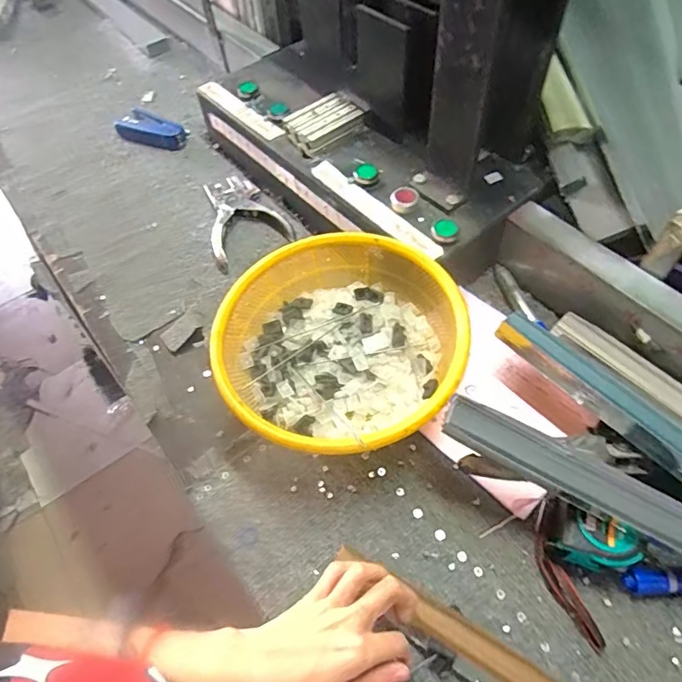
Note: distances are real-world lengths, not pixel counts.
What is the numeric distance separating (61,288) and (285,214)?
0.955ft

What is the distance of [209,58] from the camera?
83.4 centimetres

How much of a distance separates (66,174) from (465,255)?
60.0 cm

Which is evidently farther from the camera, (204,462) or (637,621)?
(204,462)

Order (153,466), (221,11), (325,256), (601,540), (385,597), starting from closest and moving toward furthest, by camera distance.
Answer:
(385,597) < (601,540) < (325,256) < (221,11) < (153,466)

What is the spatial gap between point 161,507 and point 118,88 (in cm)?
103.5

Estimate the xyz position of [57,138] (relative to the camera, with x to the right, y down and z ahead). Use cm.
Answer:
(-43.9, -31.3, 77.2)

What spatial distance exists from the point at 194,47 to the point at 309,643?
0.917m

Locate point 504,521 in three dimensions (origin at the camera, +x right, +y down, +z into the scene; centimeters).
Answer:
(14.2, 15.6, 43.3)

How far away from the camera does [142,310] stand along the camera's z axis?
576mm

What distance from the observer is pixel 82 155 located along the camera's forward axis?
0.747 metres

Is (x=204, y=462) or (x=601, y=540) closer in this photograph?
(x=601, y=540)

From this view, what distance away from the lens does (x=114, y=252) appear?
633 millimetres

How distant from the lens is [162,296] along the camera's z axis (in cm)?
58.9

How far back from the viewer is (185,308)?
573 mm

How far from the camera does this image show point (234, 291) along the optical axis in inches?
19.35

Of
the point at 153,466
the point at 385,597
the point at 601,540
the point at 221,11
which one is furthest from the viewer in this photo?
the point at 153,466

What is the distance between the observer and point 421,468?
46.5 cm

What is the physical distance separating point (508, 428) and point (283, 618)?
0.221m

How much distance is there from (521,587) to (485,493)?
78 mm

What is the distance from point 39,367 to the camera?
1.597 m

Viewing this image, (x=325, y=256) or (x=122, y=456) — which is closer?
(x=325, y=256)

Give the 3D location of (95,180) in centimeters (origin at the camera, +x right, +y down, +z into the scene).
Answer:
(-35.1, -23.0, 71.4)
